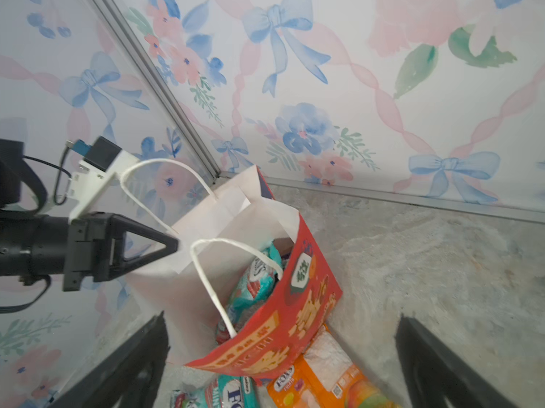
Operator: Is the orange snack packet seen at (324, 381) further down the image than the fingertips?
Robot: yes
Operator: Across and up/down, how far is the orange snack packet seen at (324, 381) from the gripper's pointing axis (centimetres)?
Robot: right by 6.3 centimetres and down by 30.2 centimetres
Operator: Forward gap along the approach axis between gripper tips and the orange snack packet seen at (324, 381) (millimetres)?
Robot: 136 millimetres
